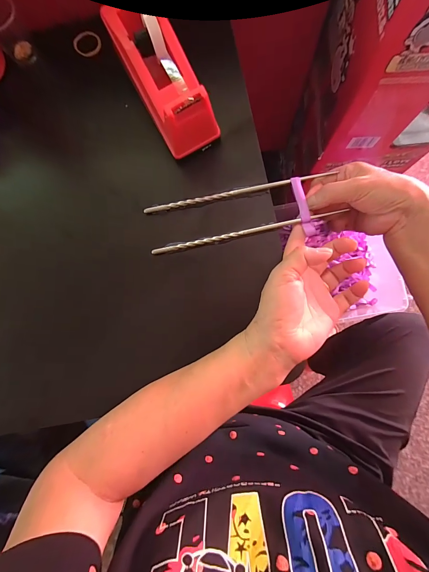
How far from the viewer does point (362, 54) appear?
0.331 meters

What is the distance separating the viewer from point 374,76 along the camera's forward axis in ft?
1.066

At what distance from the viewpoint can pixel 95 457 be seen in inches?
9.37

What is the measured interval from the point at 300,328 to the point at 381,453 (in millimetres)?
366

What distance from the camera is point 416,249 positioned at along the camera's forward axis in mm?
275

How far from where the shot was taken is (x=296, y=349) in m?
0.244

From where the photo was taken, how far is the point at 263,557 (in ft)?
0.670

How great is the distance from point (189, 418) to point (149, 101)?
31.9cm

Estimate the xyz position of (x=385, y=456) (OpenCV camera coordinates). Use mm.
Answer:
(279, 278, 448)

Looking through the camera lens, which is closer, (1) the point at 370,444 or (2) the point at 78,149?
(1) the point at 370,444

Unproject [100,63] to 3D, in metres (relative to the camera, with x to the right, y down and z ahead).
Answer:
(-0.200, -0.391, 0.482)

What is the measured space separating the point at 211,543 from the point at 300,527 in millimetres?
70

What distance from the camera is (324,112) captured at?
47.4 centimetres

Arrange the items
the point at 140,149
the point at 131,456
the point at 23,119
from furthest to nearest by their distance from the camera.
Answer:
the point at 140,149
the point at 23,119
the point at 131,456

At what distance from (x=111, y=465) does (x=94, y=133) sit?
55.6 cm

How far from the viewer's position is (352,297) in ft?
0.937

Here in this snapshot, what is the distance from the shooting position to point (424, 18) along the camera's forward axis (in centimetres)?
25.9

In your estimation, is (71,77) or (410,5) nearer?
(410,5)

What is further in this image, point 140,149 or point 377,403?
point 140,149

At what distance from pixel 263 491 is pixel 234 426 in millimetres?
132

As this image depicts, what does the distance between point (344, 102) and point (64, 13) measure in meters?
0.394

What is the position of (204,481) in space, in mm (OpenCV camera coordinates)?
(-11, 214, 301)

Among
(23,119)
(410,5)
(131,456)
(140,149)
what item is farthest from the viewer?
(140,149)
